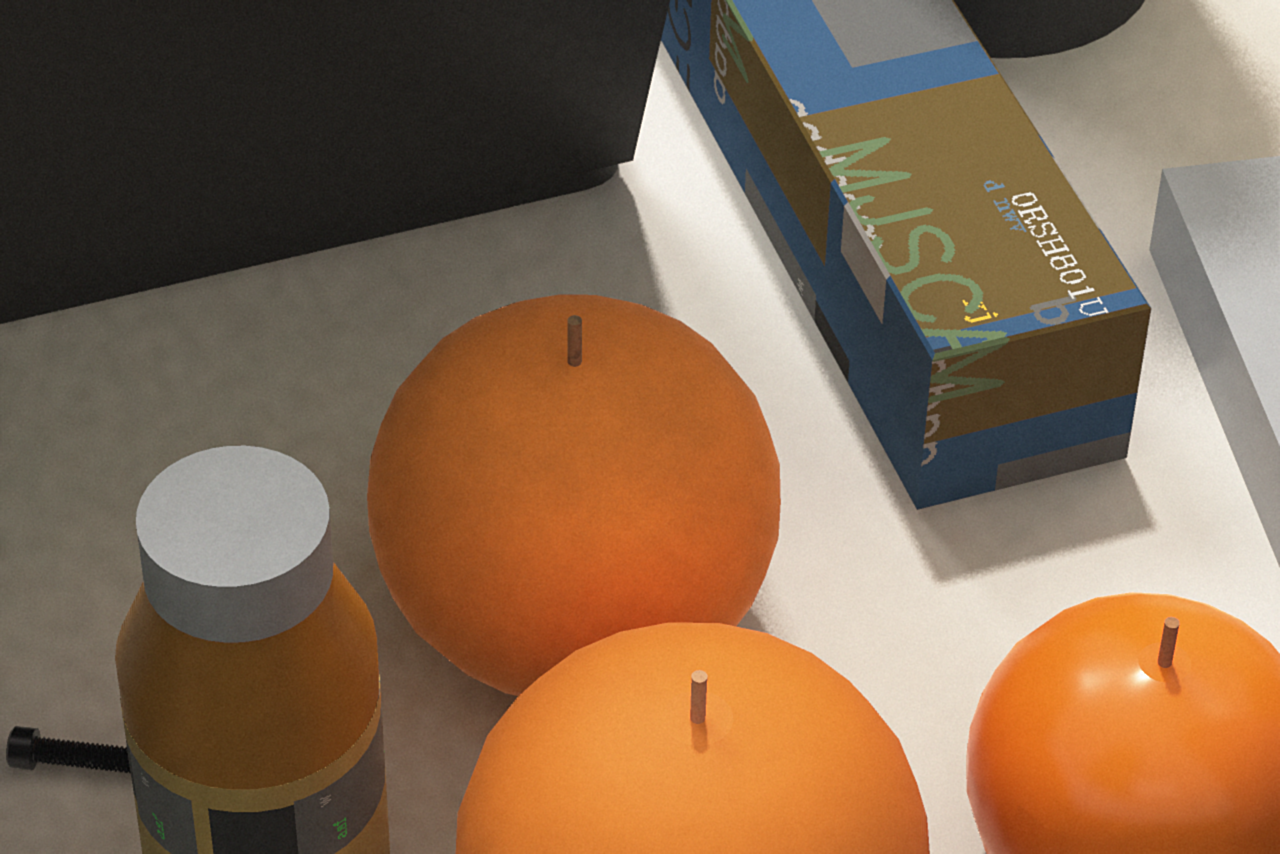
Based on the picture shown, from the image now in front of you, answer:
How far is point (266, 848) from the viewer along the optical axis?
0.570 meters

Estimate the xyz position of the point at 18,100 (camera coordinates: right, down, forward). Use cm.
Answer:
(-11.5, -6.1, 64.8)

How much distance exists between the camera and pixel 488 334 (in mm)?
625

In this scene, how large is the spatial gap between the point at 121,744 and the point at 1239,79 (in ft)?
0.985

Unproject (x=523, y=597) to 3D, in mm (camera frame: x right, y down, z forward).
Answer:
(-20, 30, 607)

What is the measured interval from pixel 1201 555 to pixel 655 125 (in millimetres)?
165

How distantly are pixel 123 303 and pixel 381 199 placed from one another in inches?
2.27

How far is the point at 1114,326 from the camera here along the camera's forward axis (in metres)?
0.667

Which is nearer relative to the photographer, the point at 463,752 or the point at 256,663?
the point at 256,663

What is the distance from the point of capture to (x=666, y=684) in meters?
0.561

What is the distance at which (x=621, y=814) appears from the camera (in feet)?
1.793

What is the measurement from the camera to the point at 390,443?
0.624 m

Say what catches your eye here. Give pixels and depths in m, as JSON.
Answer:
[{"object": "bottle", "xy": [249, 668], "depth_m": 0.545}]

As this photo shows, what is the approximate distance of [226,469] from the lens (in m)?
0.550

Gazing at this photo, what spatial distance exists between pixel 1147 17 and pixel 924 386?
0.168 m

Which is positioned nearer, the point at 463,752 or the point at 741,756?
the point at 741,756

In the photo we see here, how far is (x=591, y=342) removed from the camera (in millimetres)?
619

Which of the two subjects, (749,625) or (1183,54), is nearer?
(749,625)
